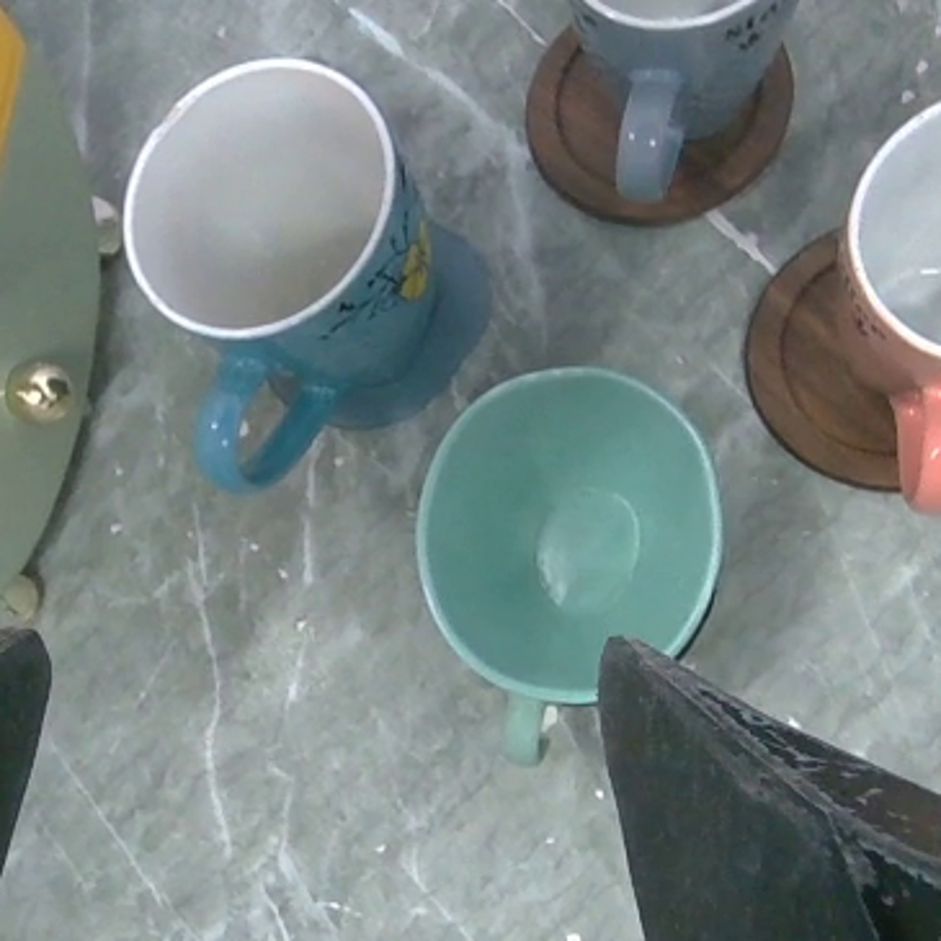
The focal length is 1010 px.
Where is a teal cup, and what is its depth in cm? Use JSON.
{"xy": [571, 511], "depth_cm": 34.1}
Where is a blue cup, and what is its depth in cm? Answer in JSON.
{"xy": [284, 241], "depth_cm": 33.8}
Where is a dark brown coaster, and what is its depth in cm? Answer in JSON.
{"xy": [834, 421], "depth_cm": 32.1}
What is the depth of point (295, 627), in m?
0.375
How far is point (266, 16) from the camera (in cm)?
41.1
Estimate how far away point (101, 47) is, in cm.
43.4
